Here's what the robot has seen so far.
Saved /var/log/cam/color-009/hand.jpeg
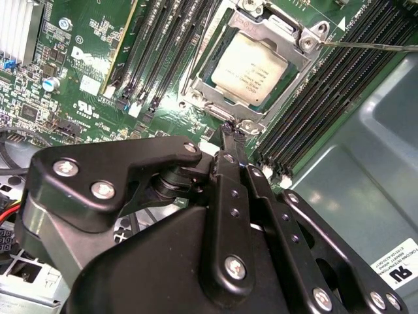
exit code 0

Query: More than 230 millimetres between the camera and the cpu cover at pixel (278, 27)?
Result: Nope.
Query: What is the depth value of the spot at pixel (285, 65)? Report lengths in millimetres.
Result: That's 175 millimetres.
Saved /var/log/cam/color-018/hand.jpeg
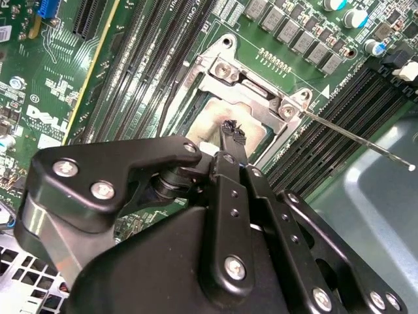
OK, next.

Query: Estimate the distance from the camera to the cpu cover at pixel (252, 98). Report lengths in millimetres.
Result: It's roughly 149 millimetres from the lens.
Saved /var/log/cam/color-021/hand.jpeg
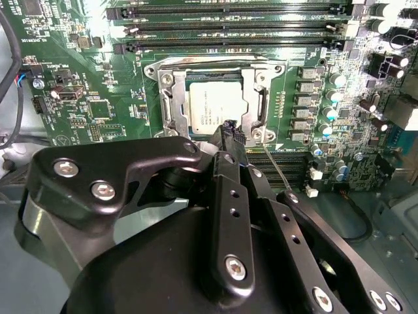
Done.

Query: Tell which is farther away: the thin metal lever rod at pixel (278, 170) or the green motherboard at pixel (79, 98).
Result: The thin metal lever rod sits farther back.
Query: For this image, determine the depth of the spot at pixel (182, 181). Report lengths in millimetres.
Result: The depth is 111 millimetres.
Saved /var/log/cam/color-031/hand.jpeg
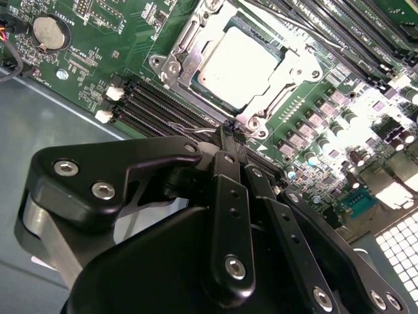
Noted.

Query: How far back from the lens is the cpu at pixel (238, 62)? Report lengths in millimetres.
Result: 167 millimetres or so.
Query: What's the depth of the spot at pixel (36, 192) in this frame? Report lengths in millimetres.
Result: 68 millimetres, roughly.
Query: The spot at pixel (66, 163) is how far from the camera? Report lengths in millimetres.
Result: The depth is 73 millimetres.
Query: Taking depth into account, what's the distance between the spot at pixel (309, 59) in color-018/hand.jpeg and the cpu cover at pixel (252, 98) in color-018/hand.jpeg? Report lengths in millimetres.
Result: My estimate is 36 millimetres.
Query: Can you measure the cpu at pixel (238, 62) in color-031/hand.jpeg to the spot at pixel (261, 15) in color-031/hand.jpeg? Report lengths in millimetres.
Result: It comes to 30 millimetres.
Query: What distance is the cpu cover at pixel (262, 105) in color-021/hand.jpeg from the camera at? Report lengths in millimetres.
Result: Looks like 202 millimetres.
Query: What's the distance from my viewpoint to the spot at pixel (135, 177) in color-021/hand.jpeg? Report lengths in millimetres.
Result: Close to 89 millimetres.
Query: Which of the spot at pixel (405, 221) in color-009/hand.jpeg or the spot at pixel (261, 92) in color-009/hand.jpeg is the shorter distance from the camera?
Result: That's the spot at pixel (405, 221) in color-009/hand.jpeg.
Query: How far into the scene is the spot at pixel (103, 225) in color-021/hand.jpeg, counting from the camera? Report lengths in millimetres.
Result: 68 millimetres from the camera.
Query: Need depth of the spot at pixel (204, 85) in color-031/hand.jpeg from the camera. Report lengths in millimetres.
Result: 175 millimetres, roughly.
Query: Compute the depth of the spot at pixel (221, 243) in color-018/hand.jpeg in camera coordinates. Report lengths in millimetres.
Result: I'd estimate 68 millimetres.
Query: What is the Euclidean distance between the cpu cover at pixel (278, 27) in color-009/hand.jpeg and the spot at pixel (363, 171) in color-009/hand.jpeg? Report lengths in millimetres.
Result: Close to 110 millimetres.
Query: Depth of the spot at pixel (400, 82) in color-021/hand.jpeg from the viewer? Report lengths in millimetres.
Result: Roughly 194 millimetres.
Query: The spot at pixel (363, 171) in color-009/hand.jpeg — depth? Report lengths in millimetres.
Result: Close to 172 millimetres.
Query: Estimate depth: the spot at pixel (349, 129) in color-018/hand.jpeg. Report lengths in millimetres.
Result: Looks like 163 millimetres.
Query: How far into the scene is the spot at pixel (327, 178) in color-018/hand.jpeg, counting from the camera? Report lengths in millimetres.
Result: It's 185 millimetres away.
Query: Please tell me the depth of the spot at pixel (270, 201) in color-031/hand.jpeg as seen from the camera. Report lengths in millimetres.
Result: 101 millimetres.
